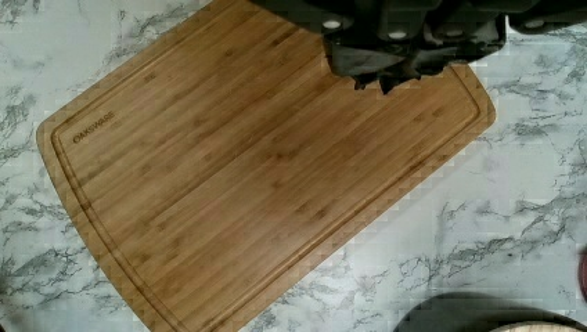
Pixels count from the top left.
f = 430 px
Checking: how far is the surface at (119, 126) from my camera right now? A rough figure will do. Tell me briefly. Somewhere near 18 inches.
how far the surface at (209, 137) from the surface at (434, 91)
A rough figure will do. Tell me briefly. I get 9 inches.
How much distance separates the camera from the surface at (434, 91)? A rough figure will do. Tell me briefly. 17 inches.
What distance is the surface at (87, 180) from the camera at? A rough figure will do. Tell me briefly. The camera is 17 inches from the surface at (87, 180).
